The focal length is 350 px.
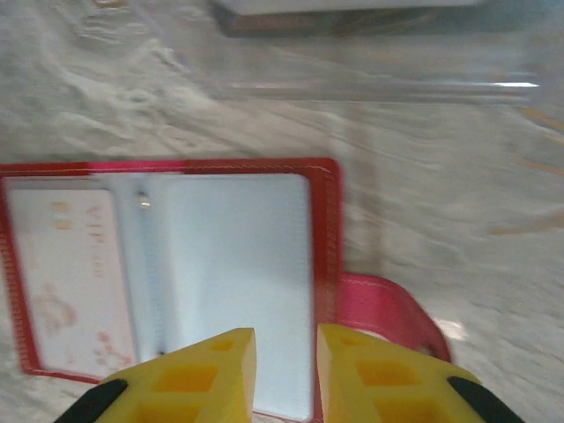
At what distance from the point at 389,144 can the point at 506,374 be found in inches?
3.48

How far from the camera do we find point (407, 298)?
11.8cm

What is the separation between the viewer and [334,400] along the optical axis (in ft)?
0.224

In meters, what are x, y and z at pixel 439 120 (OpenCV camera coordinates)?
(0.048, -0.028, 0.105)

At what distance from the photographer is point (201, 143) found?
0.128 metres

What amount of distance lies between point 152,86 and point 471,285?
133mm

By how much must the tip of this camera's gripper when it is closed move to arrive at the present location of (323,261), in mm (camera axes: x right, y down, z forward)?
(13, -18, 25)

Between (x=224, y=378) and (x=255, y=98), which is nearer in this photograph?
(x=224, y=378)

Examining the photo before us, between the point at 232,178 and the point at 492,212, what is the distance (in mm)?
85

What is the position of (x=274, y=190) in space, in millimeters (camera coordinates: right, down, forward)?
(-3, -7, 116)

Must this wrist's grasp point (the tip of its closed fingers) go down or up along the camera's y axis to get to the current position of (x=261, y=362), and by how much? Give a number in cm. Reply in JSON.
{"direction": "down", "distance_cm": 2.3}

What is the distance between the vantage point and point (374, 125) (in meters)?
0.110

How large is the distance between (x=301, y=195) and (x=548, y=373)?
100 mm

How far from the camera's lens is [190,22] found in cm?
11.9

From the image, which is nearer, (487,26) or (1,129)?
(487,26)

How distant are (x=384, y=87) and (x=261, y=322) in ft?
0.302

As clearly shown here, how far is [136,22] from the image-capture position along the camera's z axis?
124 millimetres

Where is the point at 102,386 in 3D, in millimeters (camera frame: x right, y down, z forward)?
(-33, 32, 63)

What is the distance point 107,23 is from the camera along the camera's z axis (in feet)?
0.417

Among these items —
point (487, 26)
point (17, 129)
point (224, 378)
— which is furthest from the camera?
point (17, 129)

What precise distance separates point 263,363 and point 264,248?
0.047m

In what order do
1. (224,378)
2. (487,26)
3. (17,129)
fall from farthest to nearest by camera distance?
(17,129)
(487,26)
(224,378)

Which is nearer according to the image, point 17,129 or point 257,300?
point 257,300

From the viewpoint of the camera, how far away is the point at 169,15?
0.120 metres

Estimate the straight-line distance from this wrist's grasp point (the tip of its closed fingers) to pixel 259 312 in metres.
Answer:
0.035

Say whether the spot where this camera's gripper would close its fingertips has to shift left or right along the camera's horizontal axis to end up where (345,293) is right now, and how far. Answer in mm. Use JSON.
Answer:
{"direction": "right", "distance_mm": 21}

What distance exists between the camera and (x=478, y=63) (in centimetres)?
9.9
